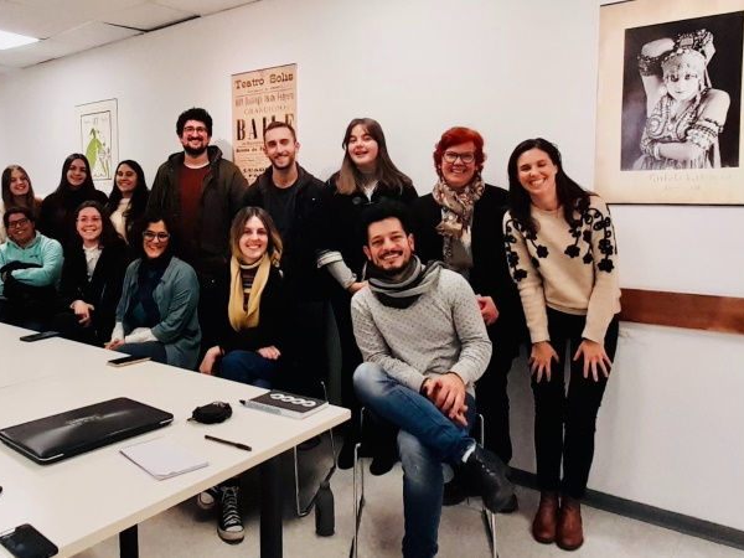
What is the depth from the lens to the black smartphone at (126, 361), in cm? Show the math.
Edges: (109, 365), (148, 357)
Physical size across the view ≈ 13.3 cm
Size in pixels = sqrt((148 - 109)^2 + (365 - 357)^2) = 40 px
Focal length ≈ 630 px
Depth = focal length * physical size / size in pixels = 630 * 13.3 / 40 = 209.5 cm
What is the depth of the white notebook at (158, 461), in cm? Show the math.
Edges: (120, 449), (208, 465)
Physical size across the view ≈ 18.7 cm
Size in pixels = sqrt((208 - 120)^2 + (465 - 449)^2) = 89 px
Depth = focal length * physical size / size in pixels = 630 * 18.7 / 89 = 132.4 cm
